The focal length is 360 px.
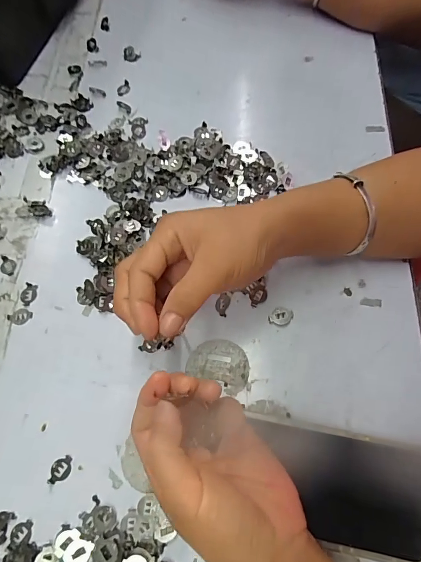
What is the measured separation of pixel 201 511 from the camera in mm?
177

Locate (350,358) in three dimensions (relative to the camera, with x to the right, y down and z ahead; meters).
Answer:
(0.124, 0.071, 0.299)

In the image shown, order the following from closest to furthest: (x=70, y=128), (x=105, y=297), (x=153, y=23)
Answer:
(x=105, y=297)
(x=70, y=128)
(x=153, y=23)

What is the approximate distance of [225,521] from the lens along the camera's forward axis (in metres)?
0.18

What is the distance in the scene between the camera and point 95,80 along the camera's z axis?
0.50 m

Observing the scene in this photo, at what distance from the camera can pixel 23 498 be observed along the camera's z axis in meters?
0.28

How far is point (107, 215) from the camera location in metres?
0.39

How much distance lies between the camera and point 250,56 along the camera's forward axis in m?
0.49

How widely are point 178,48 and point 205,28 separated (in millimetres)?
47

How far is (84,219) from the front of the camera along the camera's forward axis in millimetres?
394

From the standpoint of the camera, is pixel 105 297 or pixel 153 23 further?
pixel 153 23

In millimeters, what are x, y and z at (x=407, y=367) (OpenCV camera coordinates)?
(168, 76, 285)

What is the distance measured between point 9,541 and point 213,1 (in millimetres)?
676

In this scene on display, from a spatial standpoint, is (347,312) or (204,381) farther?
(347,312)

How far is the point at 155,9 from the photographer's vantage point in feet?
1.83

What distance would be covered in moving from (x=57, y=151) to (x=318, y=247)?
0.32 meters

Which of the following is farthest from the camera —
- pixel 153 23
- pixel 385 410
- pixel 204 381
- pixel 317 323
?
pixel 153 23

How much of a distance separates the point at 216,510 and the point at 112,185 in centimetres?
33.9

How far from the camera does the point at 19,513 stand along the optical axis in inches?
10.64

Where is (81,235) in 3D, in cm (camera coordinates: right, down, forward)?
(-12.8, -4.0, 38.6)

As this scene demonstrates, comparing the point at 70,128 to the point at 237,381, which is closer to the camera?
the point at 237,381

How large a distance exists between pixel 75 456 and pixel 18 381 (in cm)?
8.8

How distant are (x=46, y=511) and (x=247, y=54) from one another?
21.35 inches
